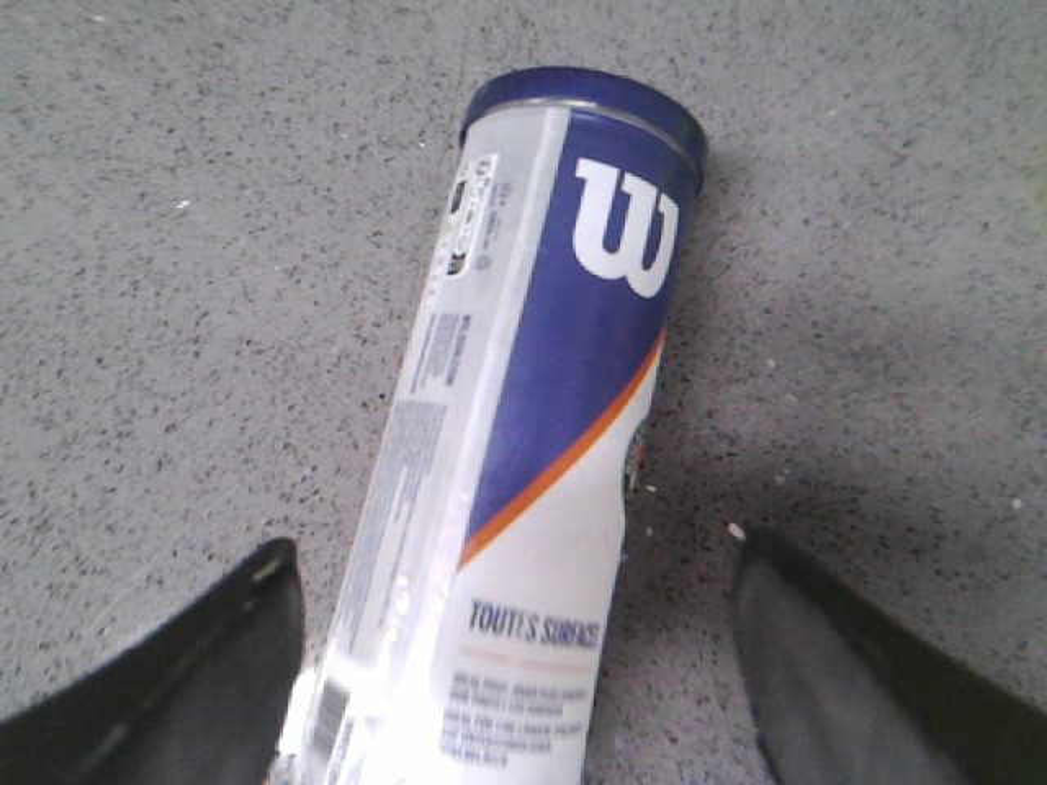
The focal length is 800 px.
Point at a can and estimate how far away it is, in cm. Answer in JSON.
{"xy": [460, 666], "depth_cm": 19.0}
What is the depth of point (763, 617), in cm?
10.6
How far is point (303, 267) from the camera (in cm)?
29.6
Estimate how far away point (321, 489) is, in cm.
27.5
